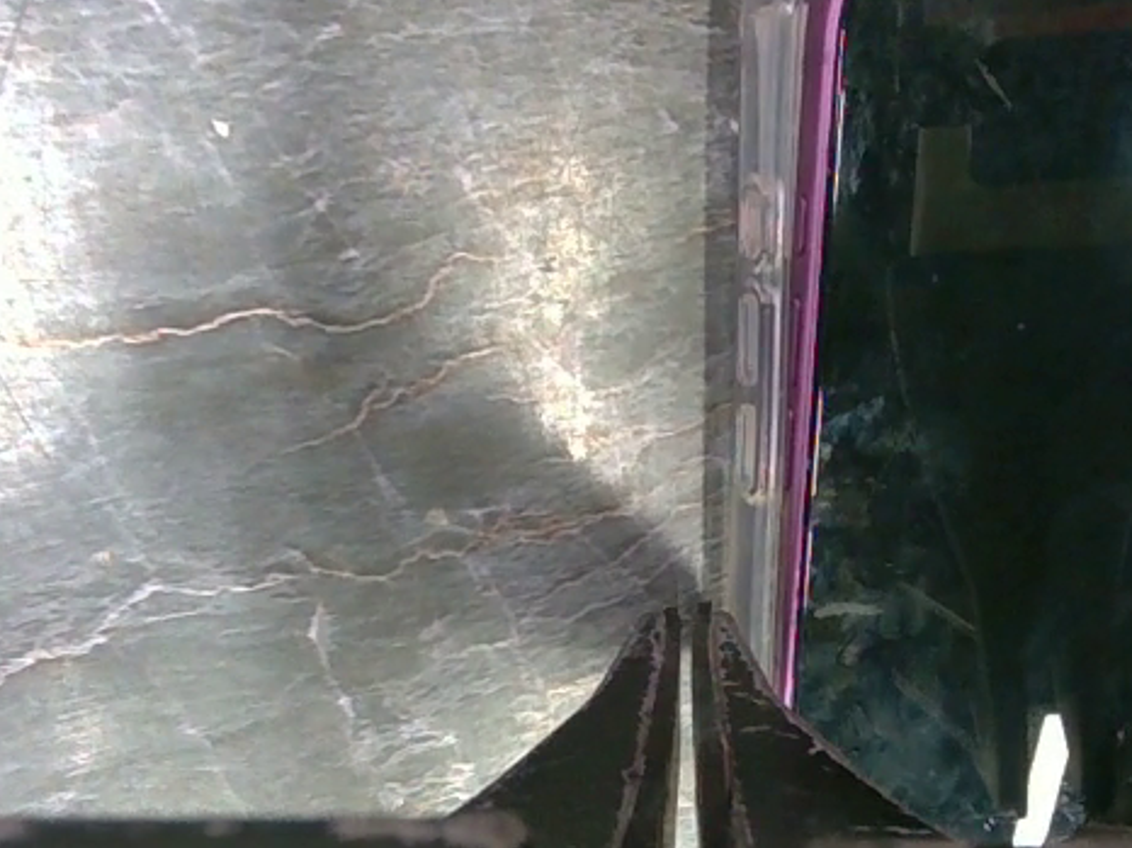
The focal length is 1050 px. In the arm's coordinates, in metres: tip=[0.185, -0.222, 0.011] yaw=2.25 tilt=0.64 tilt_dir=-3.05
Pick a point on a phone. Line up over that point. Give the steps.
Phone: pixel (1036, 88)
Going straight down, the gripper lands at: (676, 625)
Offset right in the image ≈ 0.038 m
Offset up in the image ≈ 0.072 m
Image right, in the arm's axes = (cos(yaw), sin(yaw)) = (cos(2.25), sin(2.25)) = (-0.628, 0.778)
Image up, in the arm's axes = (-sin(yaw), cos(yaw)) = (-0.778, -0.628)
Move = offset right × image right + offset up × image up = 0.038 × (-0.628, 0.778) + 0.072 × (-0.778, -0.628) = (-0.080, -0.016) m
Goal = tip + move = (0.185, -0.222) + (-0.080, -0.016) = (0.105, -0.238) m
Length of the move = √((-0.080)² + (-0.016)²) = 0.082 m
Lined up already (within 0.02 m)? 0.082 ≥ 0.02, so no
